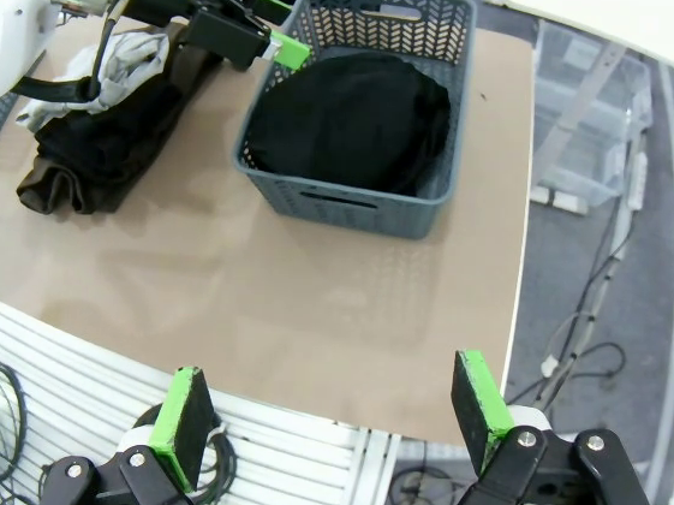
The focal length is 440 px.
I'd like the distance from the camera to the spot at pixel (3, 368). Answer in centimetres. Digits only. 65.3
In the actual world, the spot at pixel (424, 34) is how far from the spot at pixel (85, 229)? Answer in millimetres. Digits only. 554
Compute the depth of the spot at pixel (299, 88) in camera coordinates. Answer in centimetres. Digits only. 41.9
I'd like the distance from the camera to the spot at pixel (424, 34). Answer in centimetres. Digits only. 54.5
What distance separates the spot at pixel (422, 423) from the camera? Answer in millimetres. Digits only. 447
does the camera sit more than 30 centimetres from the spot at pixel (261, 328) Yes
